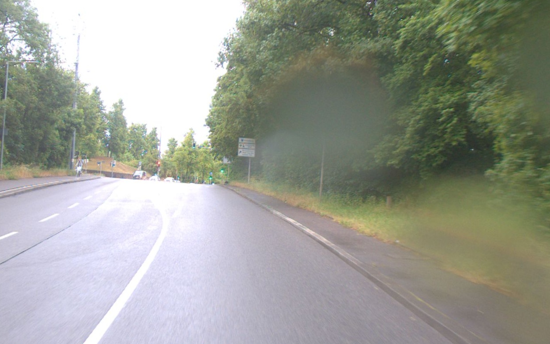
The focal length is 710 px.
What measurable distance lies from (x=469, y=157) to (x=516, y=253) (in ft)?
45.7

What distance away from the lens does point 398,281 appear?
940 centimetres

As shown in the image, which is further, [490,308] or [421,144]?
[421,144]

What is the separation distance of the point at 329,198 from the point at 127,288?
764 inches

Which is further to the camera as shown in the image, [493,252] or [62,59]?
[62,59]

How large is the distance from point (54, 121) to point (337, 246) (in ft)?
181

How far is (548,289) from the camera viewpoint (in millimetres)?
8162

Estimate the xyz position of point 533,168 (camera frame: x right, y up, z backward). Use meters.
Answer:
(4.27, 0.05, -11.95)

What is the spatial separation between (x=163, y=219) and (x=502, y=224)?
1071 centimetres

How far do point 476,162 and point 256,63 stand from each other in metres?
9.39

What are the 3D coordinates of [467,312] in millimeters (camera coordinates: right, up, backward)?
(1993, -1384, -7454)

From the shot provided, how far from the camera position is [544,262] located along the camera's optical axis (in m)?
9.57

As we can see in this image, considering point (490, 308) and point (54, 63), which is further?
point (54, 63)

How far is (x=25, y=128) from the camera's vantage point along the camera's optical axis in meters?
59.6

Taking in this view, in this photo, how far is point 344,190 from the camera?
29203 mm

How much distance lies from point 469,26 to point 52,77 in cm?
5544

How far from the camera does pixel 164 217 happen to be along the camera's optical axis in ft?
68.7

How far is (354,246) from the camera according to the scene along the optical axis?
13.4 meters

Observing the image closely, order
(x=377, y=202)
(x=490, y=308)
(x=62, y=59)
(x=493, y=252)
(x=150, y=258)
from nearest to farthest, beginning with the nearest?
(x=490, y=308)
(x=493, y=252)
(x=150, y=258)
(x=377, y=202)
(x=62, y=59)

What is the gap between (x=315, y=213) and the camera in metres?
23.7

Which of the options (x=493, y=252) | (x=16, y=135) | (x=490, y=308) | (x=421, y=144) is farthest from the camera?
(x=16, y=135)

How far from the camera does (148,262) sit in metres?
11.5

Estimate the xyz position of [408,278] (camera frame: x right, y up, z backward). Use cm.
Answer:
(178, -135, -956)
